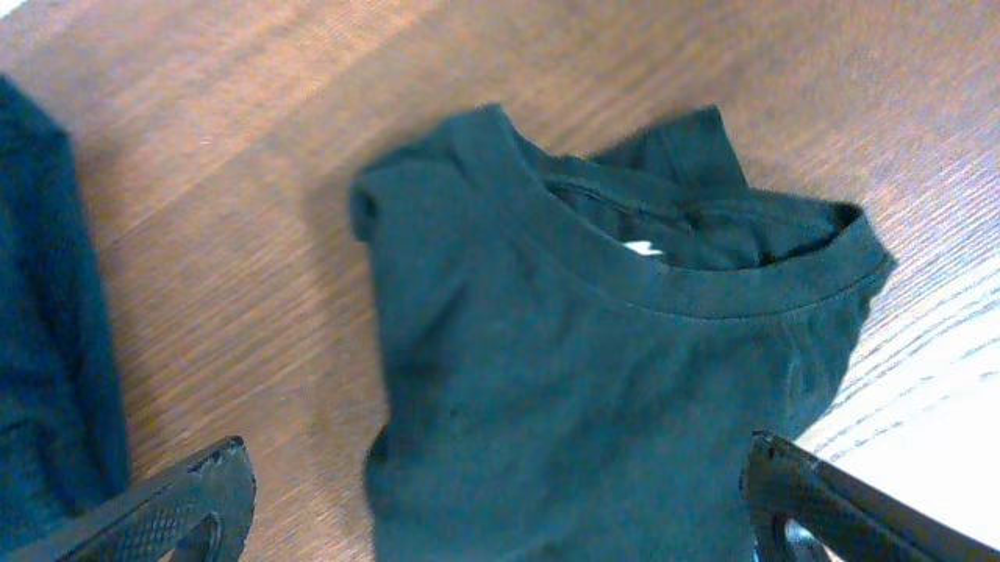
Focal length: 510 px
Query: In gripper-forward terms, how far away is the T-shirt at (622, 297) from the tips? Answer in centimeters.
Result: 8.9 cm in the pointing direction.
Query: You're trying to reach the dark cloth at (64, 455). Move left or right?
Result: Left for the dark cloth at (64, 455).
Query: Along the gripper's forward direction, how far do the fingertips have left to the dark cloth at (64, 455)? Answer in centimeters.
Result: 7.5 cm or so.
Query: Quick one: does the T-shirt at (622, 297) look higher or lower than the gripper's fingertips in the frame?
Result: In the frame, the T-shirt at (622, 297) appears higher than the gripper's fingertips.
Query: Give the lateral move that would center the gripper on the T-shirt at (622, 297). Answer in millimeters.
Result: Roughly 43 mm to the right for the T-shirt at (622, 297).
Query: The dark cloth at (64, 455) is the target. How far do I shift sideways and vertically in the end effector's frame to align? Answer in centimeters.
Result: Aligning the claw with the dark cloth at (64, 455) in the tool frame takes 17.0 cm to the left and 7.5 cm down.
